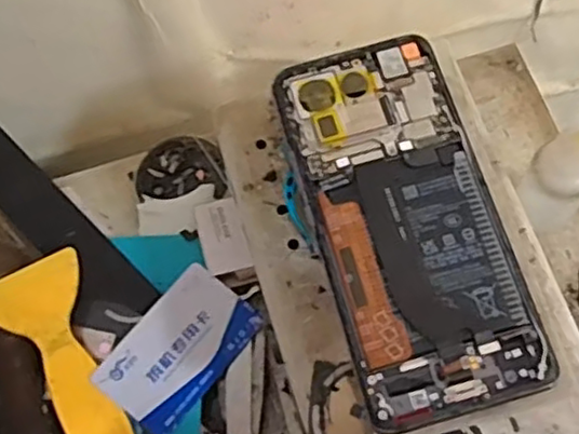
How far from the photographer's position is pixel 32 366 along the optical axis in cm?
40.1

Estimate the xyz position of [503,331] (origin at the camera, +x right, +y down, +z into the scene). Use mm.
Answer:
(82, 44, 265)

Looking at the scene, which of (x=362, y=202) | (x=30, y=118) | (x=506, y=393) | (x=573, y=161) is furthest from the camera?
(x=30, y=118)

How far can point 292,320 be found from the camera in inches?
13.38

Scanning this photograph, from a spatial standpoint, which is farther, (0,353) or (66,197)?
(66,197)

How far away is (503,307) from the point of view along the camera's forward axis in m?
0.27

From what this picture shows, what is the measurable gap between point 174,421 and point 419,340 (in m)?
0.17

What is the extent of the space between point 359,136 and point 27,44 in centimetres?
25.4

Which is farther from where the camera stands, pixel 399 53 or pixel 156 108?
pixel 156 108

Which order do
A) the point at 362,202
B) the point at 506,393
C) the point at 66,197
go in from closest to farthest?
the point at 506,393 < the point at 362,202 < the point at 66,197

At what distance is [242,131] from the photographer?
0.38 m

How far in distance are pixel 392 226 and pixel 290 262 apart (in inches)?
3.15

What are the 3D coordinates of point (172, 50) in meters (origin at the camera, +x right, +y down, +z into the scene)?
(-0.077, -0.110, 0.474)

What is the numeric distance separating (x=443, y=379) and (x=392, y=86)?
12.8cm

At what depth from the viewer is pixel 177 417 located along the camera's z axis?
385 mm

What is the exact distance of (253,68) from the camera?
0.52 metres

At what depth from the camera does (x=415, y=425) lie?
25.9 cm

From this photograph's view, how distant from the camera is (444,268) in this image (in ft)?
0.91

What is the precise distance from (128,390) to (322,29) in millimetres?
276

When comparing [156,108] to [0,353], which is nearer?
[0,353]

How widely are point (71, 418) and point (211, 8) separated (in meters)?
0.26

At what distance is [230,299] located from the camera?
0.40m

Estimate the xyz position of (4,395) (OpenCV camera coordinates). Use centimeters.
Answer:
(-15.4, 9.7, 39.0)
